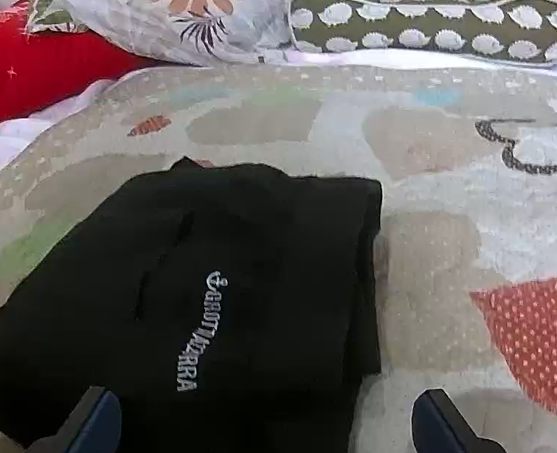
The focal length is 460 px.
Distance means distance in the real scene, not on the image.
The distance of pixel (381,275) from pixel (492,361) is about 0.079 metres.
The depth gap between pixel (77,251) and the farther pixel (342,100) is 0.207 metres.
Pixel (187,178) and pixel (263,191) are 0.055 metres apart.
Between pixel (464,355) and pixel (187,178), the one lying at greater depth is pixel (187,178).
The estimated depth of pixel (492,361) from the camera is 0.189 metres.
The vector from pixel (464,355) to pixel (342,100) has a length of 0.309 metres.
